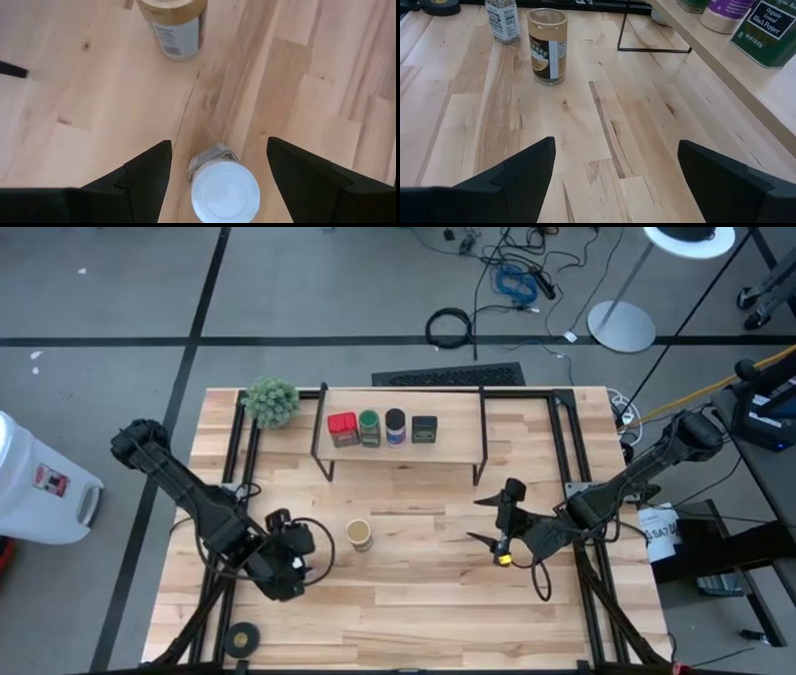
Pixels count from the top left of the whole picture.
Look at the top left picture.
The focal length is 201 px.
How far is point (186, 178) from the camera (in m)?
0.236
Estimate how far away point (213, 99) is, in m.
0.242
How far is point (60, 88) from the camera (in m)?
0.240
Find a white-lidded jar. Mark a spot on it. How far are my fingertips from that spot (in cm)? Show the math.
Where the fingertips would meet: pixel (218, 148), depth ≈ 11.0 cm
White-lidded jar: pixel (224, 192), depth ≈ 13.0 cm
Forward = object depth − fingertip depth = 13.0 − 11.0 = 2.0 cm
Right of the fingertips ≈ 0.6 cm
Down from the fingertips ≈ 3.2 cm
Total distance = √(forward² + right² + down²) = √(2.0² + 0.6² + 3.2²) = 3.8 cm
